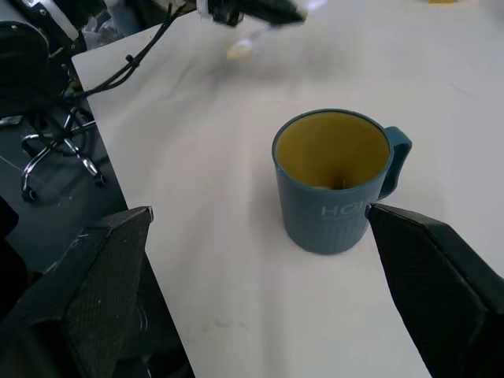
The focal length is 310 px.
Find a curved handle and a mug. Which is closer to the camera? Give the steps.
Curved handle: at (402, 143), depth ≈ 22.2 cm
Mug: at (323, 149), depth ≈ 24.5 cm
Comparison: 22.2 < 24.5
Closer: curved handle
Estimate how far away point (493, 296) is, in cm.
5.7
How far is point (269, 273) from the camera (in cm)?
25.6
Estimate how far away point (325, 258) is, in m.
0.255
